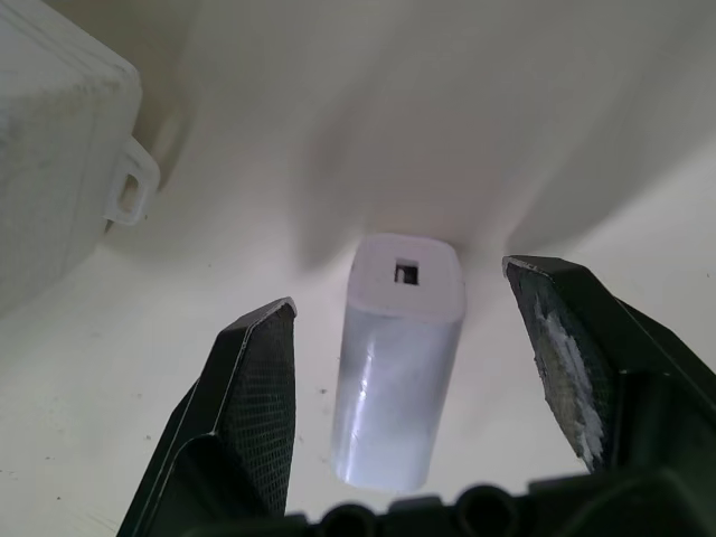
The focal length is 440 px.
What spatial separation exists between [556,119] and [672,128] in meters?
0.023

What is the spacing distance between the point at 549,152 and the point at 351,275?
0.050m

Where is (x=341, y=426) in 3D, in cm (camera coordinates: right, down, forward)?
(-0.3, 3.7, 10.2)

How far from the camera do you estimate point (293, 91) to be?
94 mm

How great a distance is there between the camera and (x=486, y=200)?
0.101 m

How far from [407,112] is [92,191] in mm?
70

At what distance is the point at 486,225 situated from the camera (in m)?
0.104

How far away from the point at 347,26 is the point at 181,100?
0.127 ft

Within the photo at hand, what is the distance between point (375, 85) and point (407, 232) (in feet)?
0.113

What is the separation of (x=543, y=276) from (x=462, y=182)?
30 millimetres

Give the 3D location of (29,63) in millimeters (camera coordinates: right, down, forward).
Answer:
(-51, -32, 69)

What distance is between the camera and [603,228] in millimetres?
100

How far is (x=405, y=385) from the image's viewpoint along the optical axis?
93 millimetres

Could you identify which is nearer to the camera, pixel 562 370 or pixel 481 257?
pixel 562 370

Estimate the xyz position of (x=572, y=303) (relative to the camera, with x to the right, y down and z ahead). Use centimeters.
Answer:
(3.5, 0.6, 7.1)

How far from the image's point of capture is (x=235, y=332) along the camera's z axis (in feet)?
0.259

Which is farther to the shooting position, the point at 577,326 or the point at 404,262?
the point at 404,262

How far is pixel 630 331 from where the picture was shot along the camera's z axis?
0.213 ft

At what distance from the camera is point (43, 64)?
2.76 inches

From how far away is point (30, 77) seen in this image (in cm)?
6.7

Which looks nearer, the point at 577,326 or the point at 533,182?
the point at 577,326
